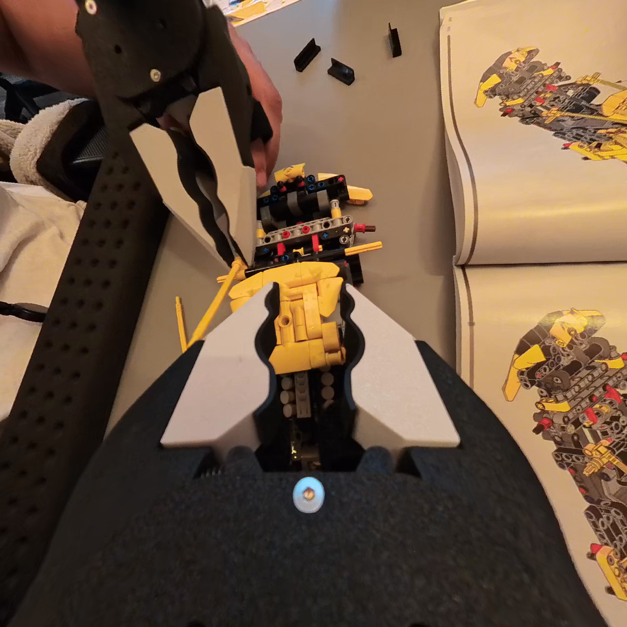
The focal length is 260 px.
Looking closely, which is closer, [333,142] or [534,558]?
[534,558]

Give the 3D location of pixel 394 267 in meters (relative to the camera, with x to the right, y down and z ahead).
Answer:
(0.063, -0.036, 0.205)

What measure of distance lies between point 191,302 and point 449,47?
32.4 centimetres

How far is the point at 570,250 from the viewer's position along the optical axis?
0.155 meters

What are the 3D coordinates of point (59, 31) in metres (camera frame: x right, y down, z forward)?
(-0.243, -0.270, 0.252)

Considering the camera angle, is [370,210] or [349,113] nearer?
[370,210]

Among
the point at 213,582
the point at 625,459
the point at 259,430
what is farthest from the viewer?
the point at 625,459

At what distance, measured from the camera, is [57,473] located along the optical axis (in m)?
0.216

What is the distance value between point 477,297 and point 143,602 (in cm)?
19.0

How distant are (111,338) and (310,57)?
1.131ft

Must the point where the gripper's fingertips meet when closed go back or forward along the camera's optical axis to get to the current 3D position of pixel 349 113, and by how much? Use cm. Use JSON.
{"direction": "forward", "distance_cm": 9.8}

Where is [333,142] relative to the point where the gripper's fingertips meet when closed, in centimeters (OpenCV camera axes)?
(1.9, -14.5, 9.5)

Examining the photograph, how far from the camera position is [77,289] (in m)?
0.258

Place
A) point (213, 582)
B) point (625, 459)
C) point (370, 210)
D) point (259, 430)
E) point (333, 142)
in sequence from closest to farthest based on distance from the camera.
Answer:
point (213, 582) < point (259, 430) < point (625, 459) < point (370, 210) < point (333, 142)

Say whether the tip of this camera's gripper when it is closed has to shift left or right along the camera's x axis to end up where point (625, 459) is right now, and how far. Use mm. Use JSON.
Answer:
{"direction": "right", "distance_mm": 169}

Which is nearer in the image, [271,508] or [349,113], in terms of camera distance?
[271,508]

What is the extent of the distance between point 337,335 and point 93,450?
0.246 meters

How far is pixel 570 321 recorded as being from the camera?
0.496 ft

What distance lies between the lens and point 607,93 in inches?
7.32

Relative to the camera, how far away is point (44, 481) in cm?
21.6

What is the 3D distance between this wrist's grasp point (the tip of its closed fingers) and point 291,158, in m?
0.171

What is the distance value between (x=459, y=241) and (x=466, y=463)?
0.154 metres

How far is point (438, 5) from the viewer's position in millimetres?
253

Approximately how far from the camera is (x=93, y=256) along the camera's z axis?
0.263 meters

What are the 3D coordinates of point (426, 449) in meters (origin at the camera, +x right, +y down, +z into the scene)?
(0.026, 0.032, 0.061)

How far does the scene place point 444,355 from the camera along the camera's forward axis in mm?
182

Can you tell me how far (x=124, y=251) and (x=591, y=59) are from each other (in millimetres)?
419
